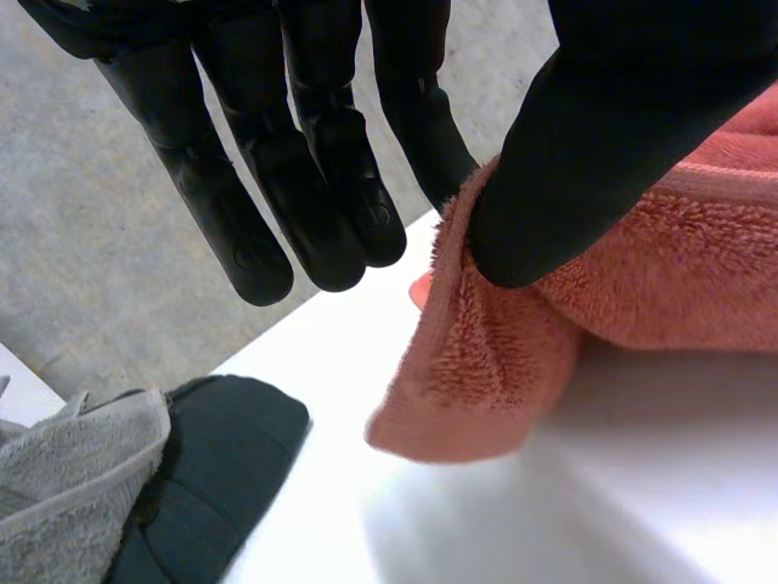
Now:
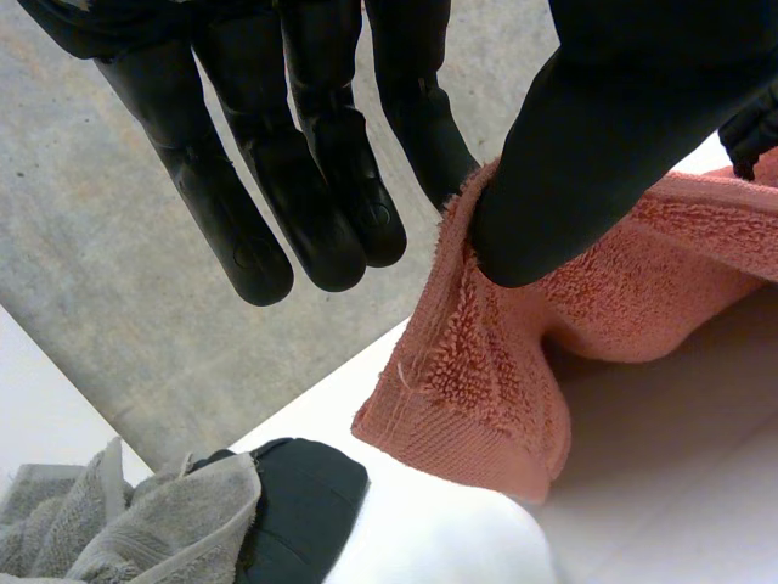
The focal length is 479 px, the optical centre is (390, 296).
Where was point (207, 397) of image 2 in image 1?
[148, 343]
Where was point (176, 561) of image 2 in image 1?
[25, 518]
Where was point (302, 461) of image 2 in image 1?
[229, 400]
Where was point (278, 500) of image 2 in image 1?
[196, 445]
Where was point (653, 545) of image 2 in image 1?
[652, 479]
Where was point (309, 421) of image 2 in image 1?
[259, 364]
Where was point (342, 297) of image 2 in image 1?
hidden
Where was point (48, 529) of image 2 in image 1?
out of view
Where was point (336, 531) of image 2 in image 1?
[265, 478]
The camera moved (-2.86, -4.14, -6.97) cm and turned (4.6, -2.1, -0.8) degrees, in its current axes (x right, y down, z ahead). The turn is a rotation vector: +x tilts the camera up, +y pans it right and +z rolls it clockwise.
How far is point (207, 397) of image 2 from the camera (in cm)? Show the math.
In image 1: (148, 343)
Lens distortion: small
With the camera's turn undone = (148, 343) rotated by (-4.6, 2.1, 0.8) degrees = (166, 378)
Parallax in x = 166 − 207 = -41 px
Pixels from centre = 166 − 390 = -224 px
Depth = (focal length × move right − pixels from centre × move ahead) / parallax = (479 × (-2.86) − (-224) × (-6.97)) / (-41) = (-1369.94 − 1561.28) / (-41) = -2931.22 / (-41) = 71.5 cm
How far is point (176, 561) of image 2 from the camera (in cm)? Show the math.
In image 1: (25, 518)
Lens distortion: small
With the camera's turn undone = (25, 518) rotated by (-4.6, 2.1, 0.8) degrees = (35, 554)
Parallax in x = 35 − 176 = -141 px
Pixels from centre = 35 − 390 = -355 px
Depth = (focal length × move right − pixels from centre × move ahead) / parallax = (479 × (-2.86) − (-355) × (-6.97)) / (-141) = (-1369.94 − 2474.35) / (-141) = -3844.29 / (-141) = 27.3 cm
